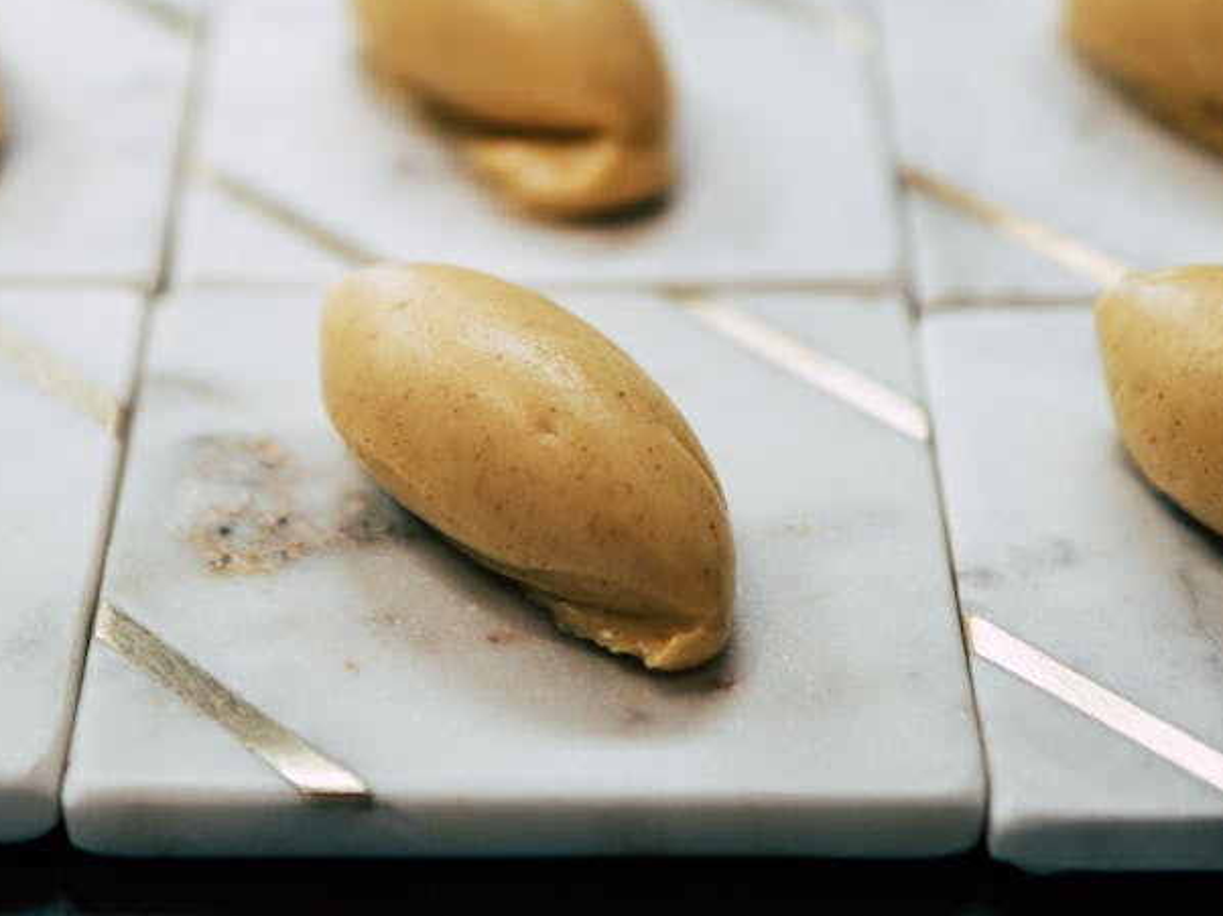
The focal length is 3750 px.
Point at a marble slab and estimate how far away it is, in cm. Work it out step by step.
Position in the image: (490, 655)
Opposite edges: (106, 600), (955, 634)
Size in the image = sqrt((955 - 106)^2 + (634 - 600)^2) = 850 px
True size: about 9.6 cm
Distance from the camera = focal length * true size / size in the image = 3750 * 9.6 / 850 = 42.4 cm
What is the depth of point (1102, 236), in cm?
48.6
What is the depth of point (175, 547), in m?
0.43
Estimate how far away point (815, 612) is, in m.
0.43
